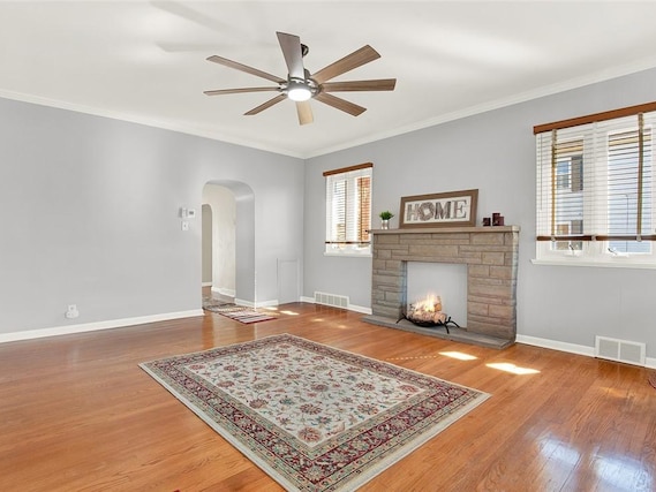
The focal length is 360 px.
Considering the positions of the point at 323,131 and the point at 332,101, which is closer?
the point at 332,101

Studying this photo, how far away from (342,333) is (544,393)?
2.30 m

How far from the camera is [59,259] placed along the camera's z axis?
4265mm

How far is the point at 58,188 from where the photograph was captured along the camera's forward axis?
4.24m

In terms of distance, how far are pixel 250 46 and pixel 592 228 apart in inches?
148

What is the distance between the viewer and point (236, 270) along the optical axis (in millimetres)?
6771

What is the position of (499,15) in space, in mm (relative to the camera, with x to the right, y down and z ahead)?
(1278, -1725, 2738)

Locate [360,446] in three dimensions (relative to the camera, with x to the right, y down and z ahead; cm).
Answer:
(18, 116, 208)

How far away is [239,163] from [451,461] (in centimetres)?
526

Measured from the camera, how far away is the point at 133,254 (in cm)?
484

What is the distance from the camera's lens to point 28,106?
4.04m

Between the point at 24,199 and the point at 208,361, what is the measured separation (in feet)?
9.69

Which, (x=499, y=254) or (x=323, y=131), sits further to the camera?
(x=323, y=131)

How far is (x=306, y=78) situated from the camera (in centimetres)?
283

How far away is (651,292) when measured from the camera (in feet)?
11.4

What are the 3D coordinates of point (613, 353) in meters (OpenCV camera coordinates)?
(2.79, 1.05, 3.63)

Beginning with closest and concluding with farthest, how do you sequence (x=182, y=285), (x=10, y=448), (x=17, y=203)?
(x=10, y=448), (x=17, y=203), (x=182, y=285)

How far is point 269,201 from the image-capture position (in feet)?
21.3

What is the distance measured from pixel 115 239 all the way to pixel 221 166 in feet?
6.46

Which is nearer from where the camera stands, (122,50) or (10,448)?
(10,448)

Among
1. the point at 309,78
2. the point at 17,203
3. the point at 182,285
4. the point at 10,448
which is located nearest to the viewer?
the point at 10,448

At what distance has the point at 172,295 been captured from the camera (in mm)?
5225

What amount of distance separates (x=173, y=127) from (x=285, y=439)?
4653mm
